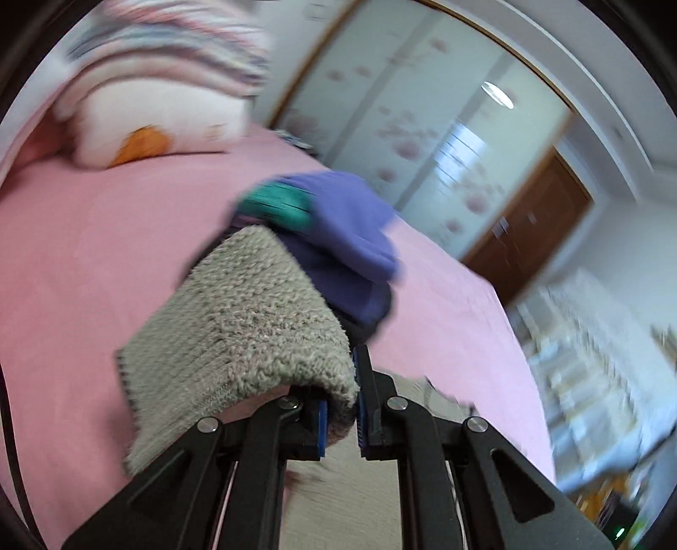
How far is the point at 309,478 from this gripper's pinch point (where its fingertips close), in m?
0.166

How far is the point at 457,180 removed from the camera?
5.864ft

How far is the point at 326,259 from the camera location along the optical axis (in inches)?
10.84

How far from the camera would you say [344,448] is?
0.825ft

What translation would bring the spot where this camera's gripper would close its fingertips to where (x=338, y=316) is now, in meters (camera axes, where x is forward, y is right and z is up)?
(0.151, 0.002, 0.004)

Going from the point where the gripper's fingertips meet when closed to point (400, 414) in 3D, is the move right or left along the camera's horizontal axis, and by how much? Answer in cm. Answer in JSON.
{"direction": "right", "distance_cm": 1.9}

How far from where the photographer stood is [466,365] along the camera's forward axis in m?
0.560

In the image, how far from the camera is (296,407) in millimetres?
75

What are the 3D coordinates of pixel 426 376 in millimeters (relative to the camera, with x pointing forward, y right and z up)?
(452, 168, -167)

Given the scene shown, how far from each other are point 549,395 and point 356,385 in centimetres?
155.3

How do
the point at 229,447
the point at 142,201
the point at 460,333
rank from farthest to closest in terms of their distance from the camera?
1. the point at 460,333
2. the point at 142,201
3. the point at 229,447

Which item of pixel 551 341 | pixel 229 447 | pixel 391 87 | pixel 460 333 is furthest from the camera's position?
pixel 391 87

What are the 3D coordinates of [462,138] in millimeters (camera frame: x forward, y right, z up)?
(1620, 982, 1174)

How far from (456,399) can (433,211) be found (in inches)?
71.49

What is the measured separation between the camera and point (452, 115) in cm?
155.8

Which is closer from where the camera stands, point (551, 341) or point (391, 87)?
point (551, 341)

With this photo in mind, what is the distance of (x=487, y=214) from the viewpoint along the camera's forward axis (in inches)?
71.94

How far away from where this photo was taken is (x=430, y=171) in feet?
5.973

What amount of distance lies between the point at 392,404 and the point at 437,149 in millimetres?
2138

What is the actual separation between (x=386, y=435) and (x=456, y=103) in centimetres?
226.4

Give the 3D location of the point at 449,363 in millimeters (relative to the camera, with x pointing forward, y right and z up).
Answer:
(529, 253, -169)

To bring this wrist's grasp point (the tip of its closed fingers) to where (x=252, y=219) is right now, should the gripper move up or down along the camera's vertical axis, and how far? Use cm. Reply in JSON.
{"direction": "up", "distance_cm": 10.5}

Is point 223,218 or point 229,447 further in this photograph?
point 223,218

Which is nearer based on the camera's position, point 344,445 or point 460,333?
point 344,445

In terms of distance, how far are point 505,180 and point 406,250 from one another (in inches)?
57.87

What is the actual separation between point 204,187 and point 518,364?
1.159 meters

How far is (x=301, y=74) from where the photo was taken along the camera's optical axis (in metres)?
1.673
